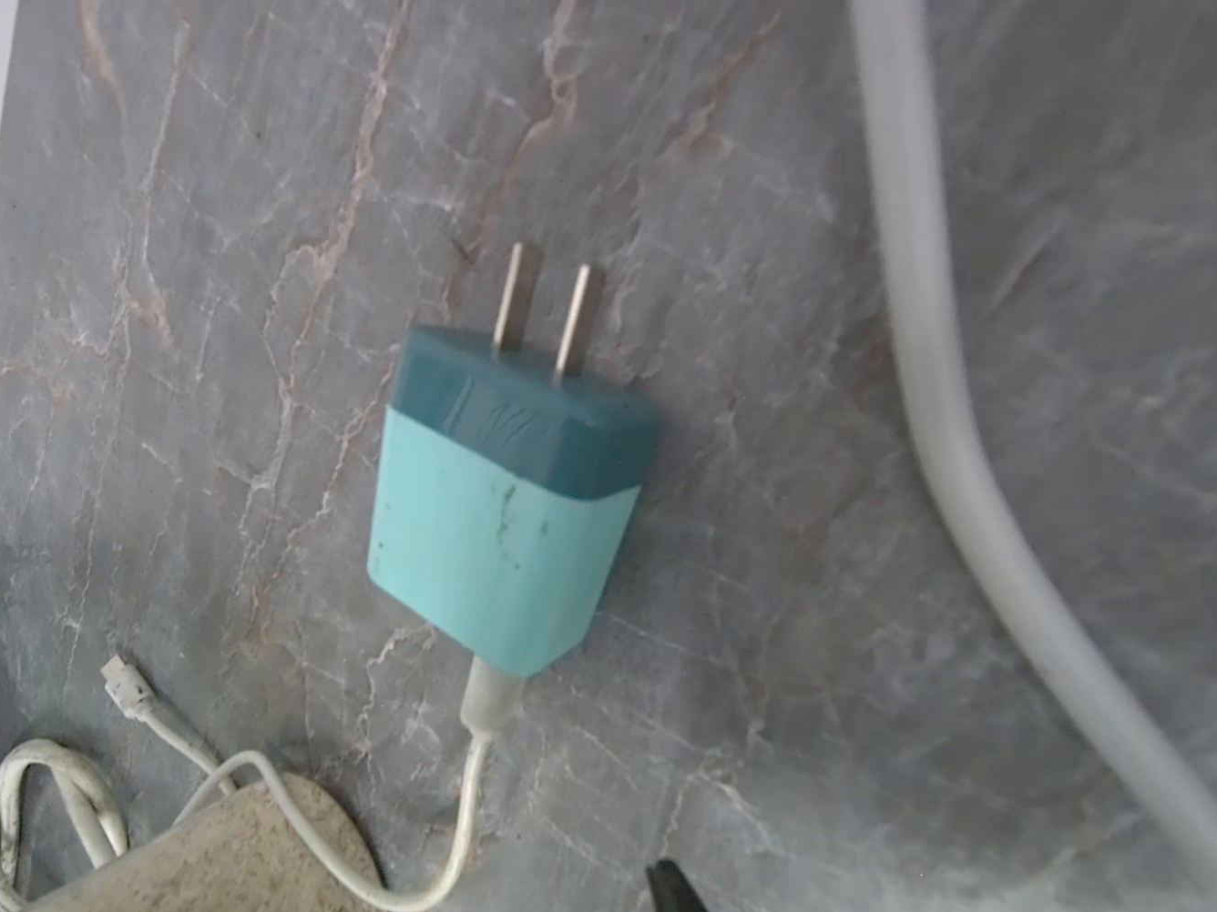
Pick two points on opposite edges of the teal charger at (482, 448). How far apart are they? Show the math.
Real span ≈ 4.8 cm
Endpoints: (386, 416), (636, 499)
Span in the image = √((636 − 386)² + (499 − 416)²) = 263 px
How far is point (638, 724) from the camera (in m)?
0.129
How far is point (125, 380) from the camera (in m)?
0.225
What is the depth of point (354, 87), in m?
0.149
